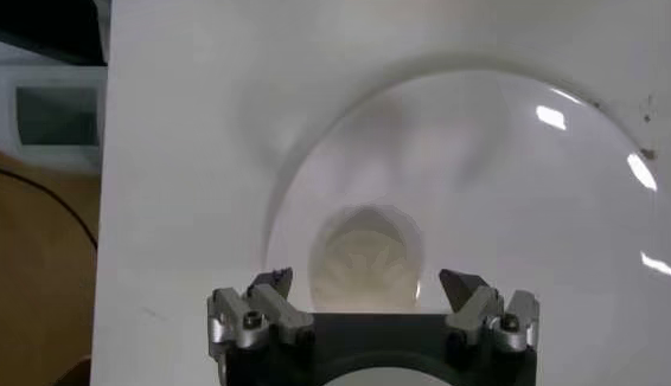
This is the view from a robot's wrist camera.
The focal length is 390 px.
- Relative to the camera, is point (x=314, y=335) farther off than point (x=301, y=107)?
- No.
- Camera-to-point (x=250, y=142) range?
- 314mm.
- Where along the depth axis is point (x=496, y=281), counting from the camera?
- 307mm.
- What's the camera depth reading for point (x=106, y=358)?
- 309mm.
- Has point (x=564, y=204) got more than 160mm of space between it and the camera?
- Yes.
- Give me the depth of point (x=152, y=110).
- 316mm.
